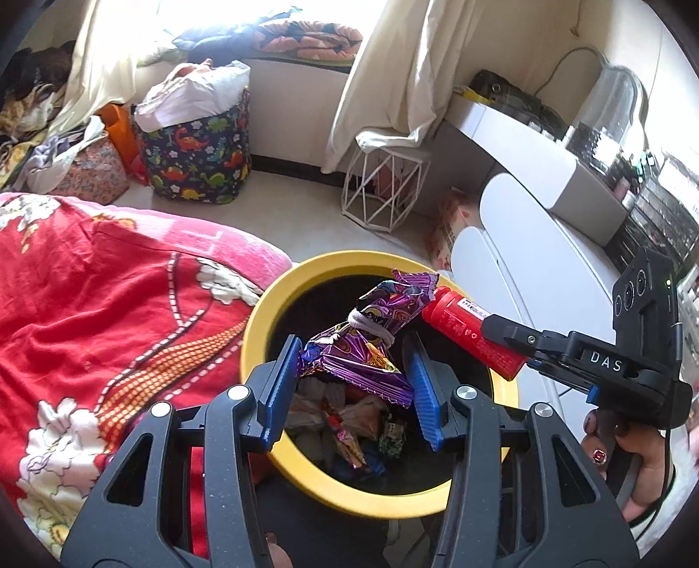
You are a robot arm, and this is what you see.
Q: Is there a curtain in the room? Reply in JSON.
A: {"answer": "yes"}
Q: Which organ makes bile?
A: The liver
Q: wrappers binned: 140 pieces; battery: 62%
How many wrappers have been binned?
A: 140 wrappers have been binned.
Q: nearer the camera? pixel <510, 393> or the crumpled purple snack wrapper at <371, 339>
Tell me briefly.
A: I'd say the crumpled purple snack wrapper at <371, 339>.
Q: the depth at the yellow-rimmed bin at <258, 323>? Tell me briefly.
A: It's roughly 0.207 metres from the lens.
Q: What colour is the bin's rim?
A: The bin's rim is yellow.
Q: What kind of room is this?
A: A cluttered bedroom
